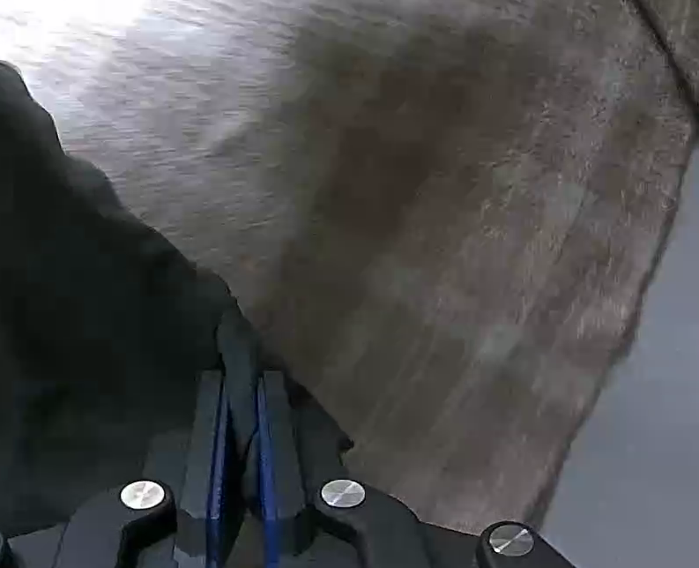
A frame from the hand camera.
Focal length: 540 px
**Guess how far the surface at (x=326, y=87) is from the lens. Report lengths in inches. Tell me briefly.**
The camera sees the surface at (x=326, y=87) at a depth of 8.8 in.

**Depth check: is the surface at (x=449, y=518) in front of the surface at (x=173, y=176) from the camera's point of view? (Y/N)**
Y.

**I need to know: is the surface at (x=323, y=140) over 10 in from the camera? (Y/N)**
N.

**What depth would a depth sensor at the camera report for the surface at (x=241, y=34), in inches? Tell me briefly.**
The estimated depth of the surface at (x=241, y=34) from the camera is 9.2 in.

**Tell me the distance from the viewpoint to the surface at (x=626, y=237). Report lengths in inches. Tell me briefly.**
Looking through the camera, the surface at (x=626, y=237) is about 7.5 in away.

